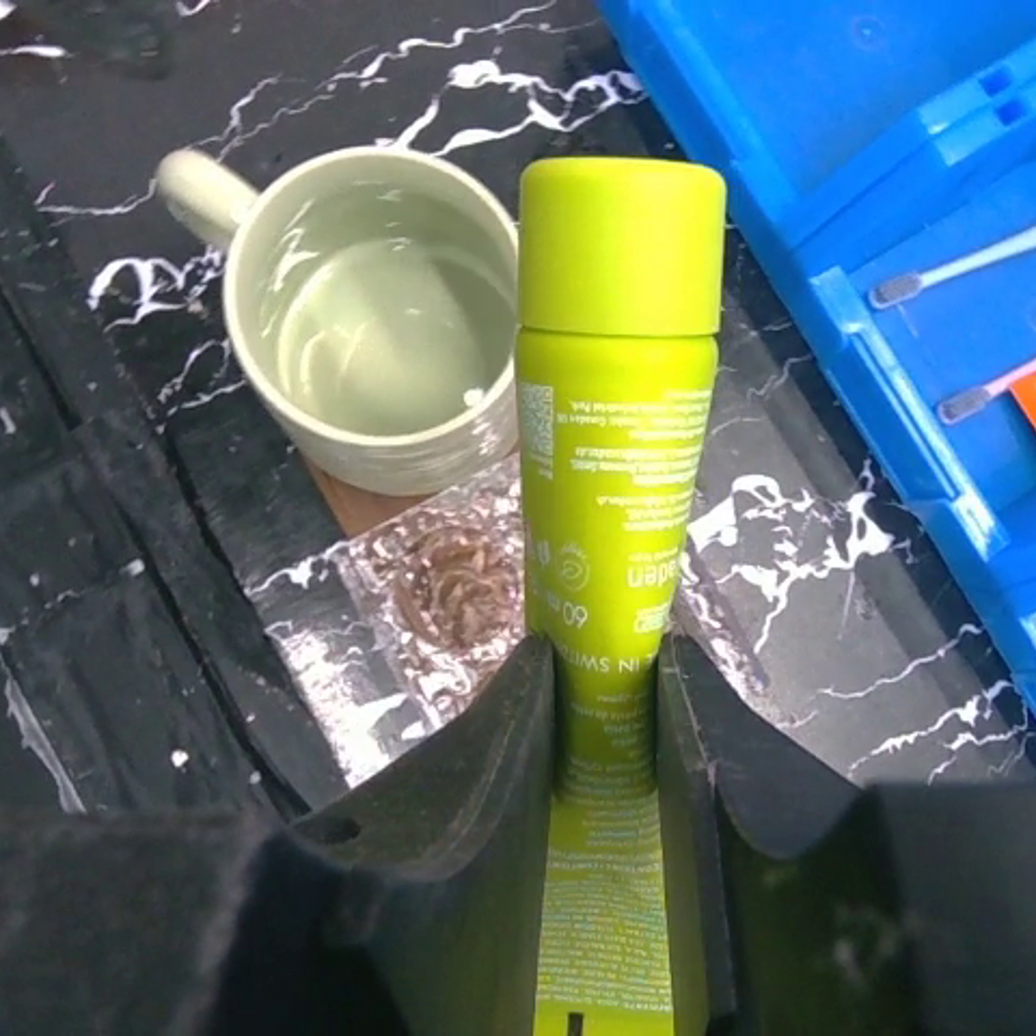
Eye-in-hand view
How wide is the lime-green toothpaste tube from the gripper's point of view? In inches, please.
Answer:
0.9 in
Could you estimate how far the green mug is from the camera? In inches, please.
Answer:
13.6 in
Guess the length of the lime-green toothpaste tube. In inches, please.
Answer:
3.5 in
